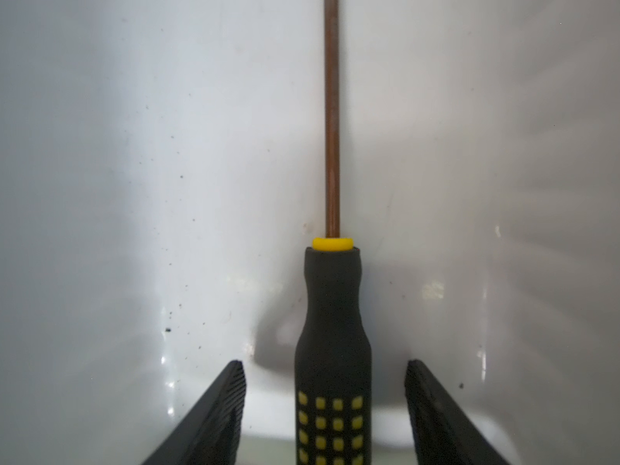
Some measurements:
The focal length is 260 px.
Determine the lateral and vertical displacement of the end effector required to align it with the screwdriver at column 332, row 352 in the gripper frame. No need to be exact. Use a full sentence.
The alignment correction needed for the screwdriver at column 332, row 352 in the tool frame is 1 mm to the right and 18 mm up.

